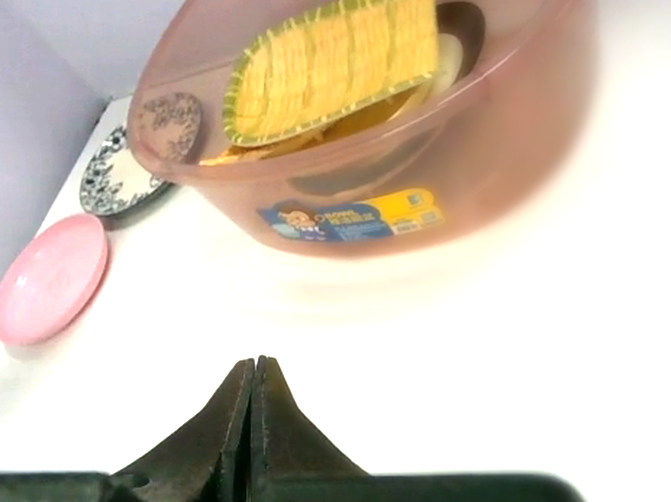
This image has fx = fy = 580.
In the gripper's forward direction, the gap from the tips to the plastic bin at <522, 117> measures 0.24 meters.
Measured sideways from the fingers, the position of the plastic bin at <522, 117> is 0.16 meters right.
